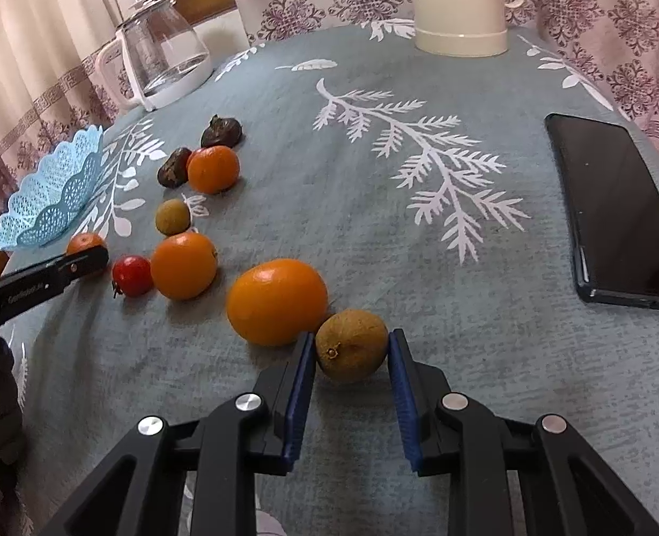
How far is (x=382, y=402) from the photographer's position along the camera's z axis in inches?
4.73

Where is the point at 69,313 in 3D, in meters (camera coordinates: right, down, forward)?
(-0.213, 0.039, 0.206)

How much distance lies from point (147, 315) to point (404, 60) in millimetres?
367

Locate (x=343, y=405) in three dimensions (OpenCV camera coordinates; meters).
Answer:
(0.005, 0.055, 0.123)

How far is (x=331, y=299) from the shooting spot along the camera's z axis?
15.9 centimetres

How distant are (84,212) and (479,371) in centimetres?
42.2

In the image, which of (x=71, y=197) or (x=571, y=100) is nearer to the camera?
(x=571, y=100)

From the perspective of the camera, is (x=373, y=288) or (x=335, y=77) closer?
(x=373, y=288)

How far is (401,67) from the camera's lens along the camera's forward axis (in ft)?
1.018

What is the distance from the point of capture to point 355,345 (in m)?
0.111

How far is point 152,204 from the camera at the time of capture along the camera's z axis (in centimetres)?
26.7

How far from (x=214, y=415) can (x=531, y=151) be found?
0.233 meters

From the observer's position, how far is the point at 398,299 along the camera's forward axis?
0.491ft

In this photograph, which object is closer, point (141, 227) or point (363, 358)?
point (363, 358)

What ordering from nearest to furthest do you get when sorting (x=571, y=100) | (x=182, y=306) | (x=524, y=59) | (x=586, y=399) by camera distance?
(x=586, y=399) < (x=182, y=306) < (x=571, y=100) < (x=524, y=59)

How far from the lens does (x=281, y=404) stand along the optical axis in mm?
78

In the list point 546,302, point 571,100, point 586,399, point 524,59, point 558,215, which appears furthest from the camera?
point 524,59

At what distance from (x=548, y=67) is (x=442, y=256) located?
11.57 inches

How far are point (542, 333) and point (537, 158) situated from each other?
130mm

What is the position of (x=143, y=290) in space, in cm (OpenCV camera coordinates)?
(-12.3, 1.6, 19.3)

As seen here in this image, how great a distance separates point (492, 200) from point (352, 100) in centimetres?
17.5

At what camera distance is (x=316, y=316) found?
137mm

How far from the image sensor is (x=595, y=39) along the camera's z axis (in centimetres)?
39.2
